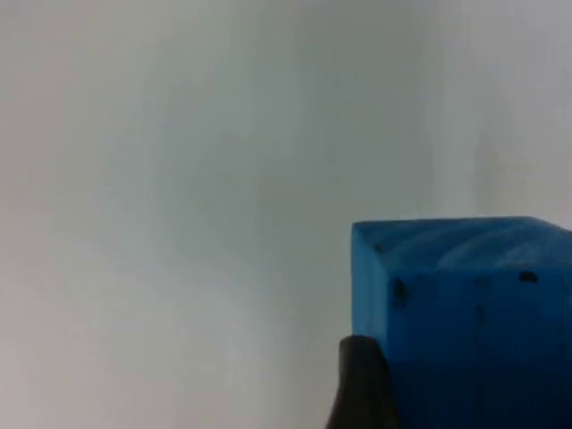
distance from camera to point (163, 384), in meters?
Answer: 0.247m
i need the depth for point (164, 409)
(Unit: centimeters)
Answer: 24.8cm
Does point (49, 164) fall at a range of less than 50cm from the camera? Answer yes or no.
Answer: Yes
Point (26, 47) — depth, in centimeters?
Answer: 23.2cm
